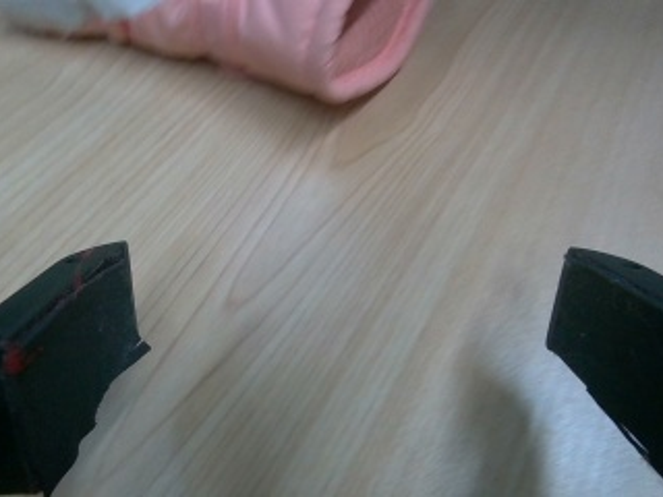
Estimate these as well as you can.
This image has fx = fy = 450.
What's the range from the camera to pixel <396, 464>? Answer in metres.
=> About 0.100 metres
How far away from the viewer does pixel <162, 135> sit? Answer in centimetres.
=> About 16.0 centimetres
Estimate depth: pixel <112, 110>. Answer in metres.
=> About 0.169 metres
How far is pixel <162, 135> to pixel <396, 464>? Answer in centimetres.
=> About 13.2 centimetres
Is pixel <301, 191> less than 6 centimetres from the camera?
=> No
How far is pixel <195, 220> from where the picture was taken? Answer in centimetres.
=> About 13.9 centimetres
